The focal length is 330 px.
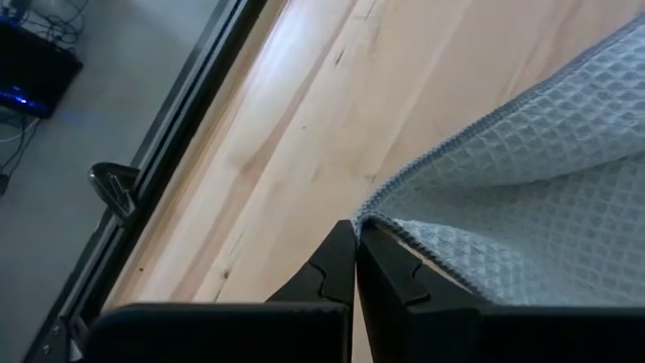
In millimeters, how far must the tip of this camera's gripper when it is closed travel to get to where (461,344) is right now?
71

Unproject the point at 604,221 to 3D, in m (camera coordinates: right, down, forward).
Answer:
(0.136, 0.018, 0.157)

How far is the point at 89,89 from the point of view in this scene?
213.5 cm

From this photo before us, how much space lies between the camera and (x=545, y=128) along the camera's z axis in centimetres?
14.7

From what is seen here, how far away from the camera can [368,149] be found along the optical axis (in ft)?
0.780

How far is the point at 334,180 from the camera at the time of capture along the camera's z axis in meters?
0.244

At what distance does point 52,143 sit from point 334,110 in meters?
2.701

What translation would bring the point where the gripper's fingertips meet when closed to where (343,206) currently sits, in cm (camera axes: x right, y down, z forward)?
(0.3, -0.3, 12.7)

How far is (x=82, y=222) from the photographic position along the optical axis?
1.863 metres

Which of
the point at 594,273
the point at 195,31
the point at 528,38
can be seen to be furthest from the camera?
the point at 195,31

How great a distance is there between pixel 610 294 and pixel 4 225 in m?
3.183

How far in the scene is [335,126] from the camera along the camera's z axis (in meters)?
0.255

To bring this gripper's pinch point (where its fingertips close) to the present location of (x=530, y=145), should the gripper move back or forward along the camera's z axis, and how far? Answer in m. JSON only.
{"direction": "forward", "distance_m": 0.037}

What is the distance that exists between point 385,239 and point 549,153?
112mm

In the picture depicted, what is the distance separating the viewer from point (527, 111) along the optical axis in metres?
0.146

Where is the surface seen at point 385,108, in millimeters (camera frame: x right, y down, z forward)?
(44, -56, 239)

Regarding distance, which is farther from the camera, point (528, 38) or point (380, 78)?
point (380, 78)

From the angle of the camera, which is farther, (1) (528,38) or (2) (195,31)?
(2) (195,31)

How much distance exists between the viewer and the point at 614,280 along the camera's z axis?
0.152 metres

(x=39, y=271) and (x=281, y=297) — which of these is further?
(x=39, y=271)

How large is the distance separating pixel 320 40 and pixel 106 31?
8.460 ft

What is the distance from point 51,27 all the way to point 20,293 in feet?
5.862

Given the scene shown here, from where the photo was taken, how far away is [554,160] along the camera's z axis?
0.154m

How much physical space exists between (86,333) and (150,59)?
6.462ft

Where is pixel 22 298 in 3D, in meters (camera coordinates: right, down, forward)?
(-1.843, 0.697, 1.970)

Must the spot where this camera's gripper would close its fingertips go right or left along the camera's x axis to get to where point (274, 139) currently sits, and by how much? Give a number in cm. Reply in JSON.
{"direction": "left", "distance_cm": 5.3}

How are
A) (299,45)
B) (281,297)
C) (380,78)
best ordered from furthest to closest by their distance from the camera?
(299,45) > (380,78) > (281,297)
